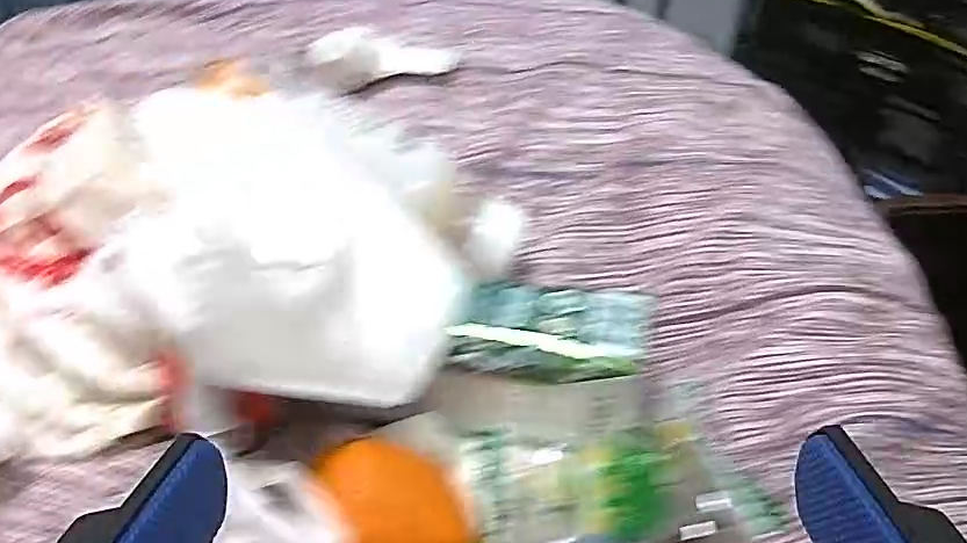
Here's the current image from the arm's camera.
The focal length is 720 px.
Input: Give me the longest visible dimension of the green packet seen at x=513, y=328.
Output: Roughly 6.4 cm.
